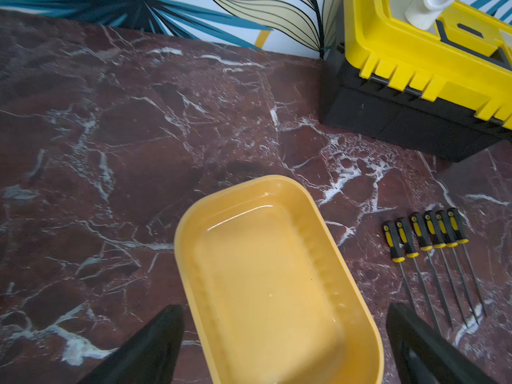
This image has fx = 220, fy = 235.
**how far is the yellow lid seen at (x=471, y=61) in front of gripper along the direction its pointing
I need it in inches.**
10.3

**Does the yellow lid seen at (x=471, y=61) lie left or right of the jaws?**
right

